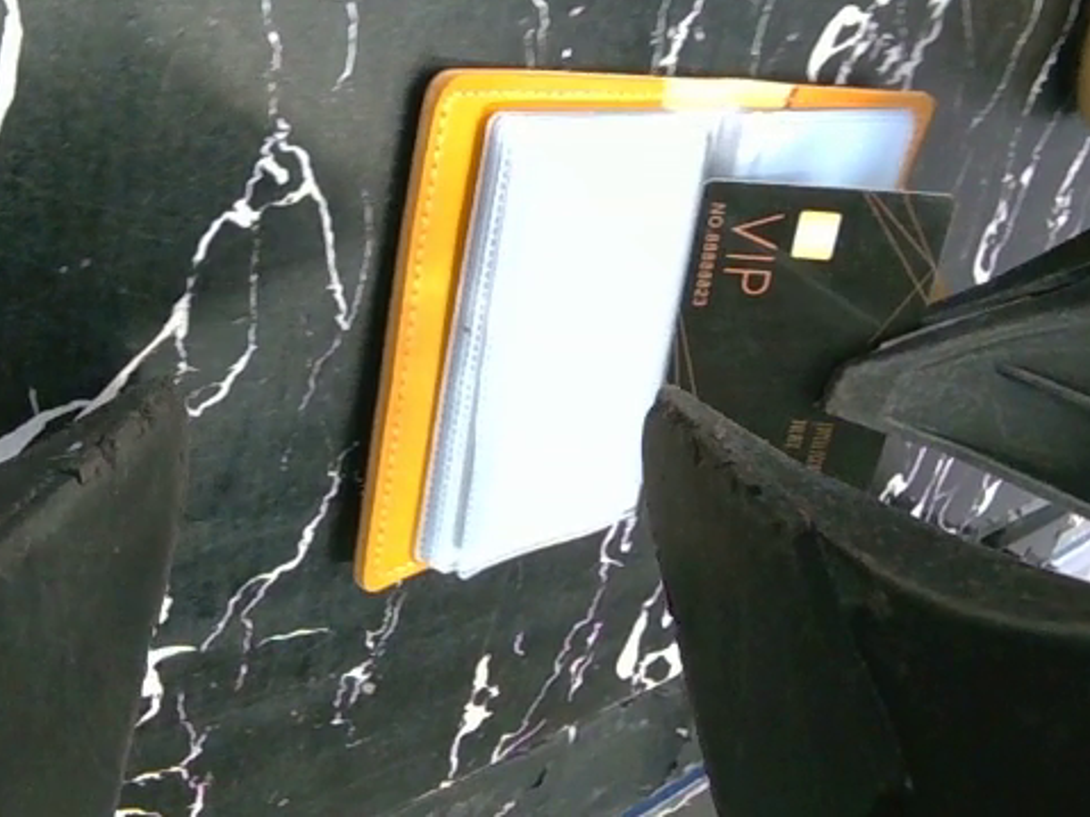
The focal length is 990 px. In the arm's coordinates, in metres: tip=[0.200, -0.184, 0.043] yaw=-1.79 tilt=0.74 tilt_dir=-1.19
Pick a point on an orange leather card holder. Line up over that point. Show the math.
Orange leather card holder: at (408, 340)
Where the gripper would land: (309, 319)
Offset right in the image: about 0.016 m
Offset up in the image: about -0.007 m
Image right, in the arm's axes = (cos(yaw), sin(yaw)) = (cos(-1.79), sin(-1.79)) = (-0.217, -0.976)
Image up, in the arm's axes = (-sin(yaw), cos(yaw)) = (0.976, -0.217)
Move = offset right * image right + offset up * image up = 0.016 * (-0.217, -0.976) + (-0.007) * (0.976, -0.217) = (-0.010, -0.014) m
Target = tip + move = (0.200, -0.184) + (-0.010, -0.014) = (0.190, -0.198) m
Distance to move = sqrt((-0.010)^2 + (-0.014)^2) = 0.017 m
Lined up before moving (within 0.02 m)? 0.017 < 0.02, so yes
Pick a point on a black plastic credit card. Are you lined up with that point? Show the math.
Black plastic credit card: at (799, 324)
Where the gripper would land: (309, 319)
Offset right in the image: about 0.105 m
Offset up in the image: about -0.024 m
Image right, in the arm's axes = (cos(yaw), sin(yaw)) = (cos(-1.79), sin(-1.79)) = (-0.217, -0.976)
Image up, in the arm's axes = (-sin(yaw), cos(yaw)) = (0.976, -0.217)
Move = offset right * image right + offset up * image up = 0.105 * (-0.217, -0.976) + (-0.024) * (0.976, -0.217) = (-0.046, -0.097) m
Target = tip + move = (0.200, -0.184) + (-0.046, -0.097) = (0.154, -0.281) m
Distance to move = sqrt((-0.046)^2 + (-0.097)^2) = 0.107 m
Lined up (within 0.02 m)? 0.107 >= 0.02, so no
